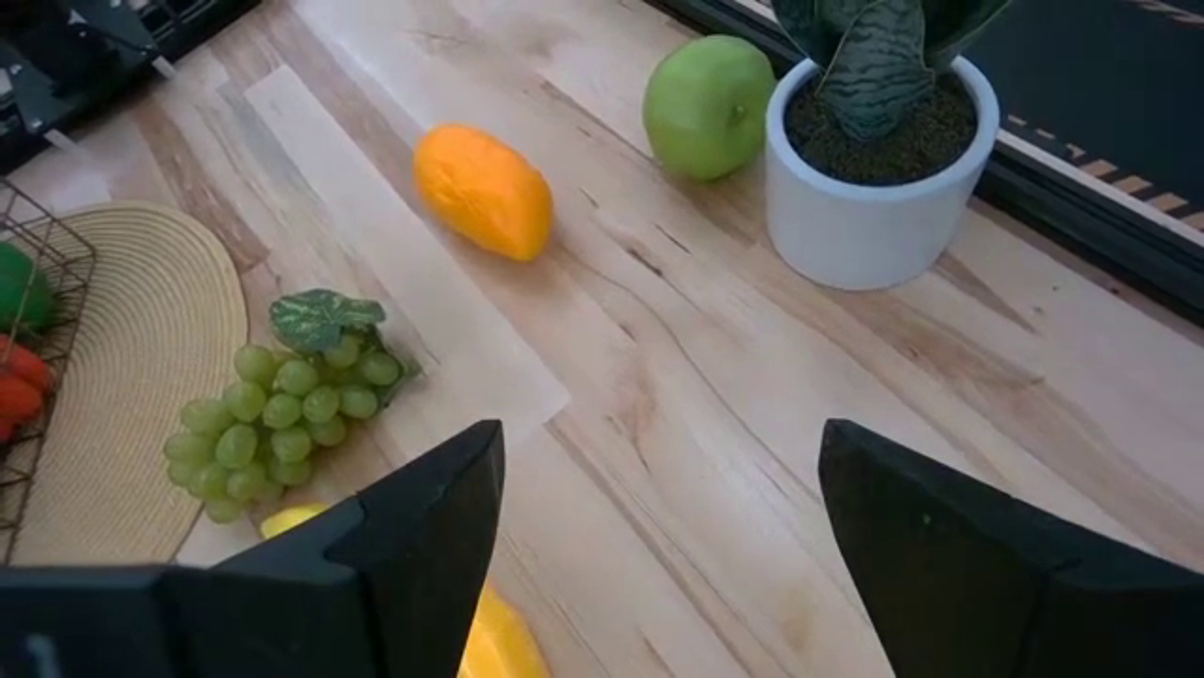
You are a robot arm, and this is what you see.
**Question:** In the robot's view, is the orange-yellow fruit at pixel (482, 189) narrower than 0.03 m?
**Answer:** no

**Question:** To end up at the green apple, should the orange-yellow fruit at pixel (482, 189) be nudged left or right?
**Answer:** right

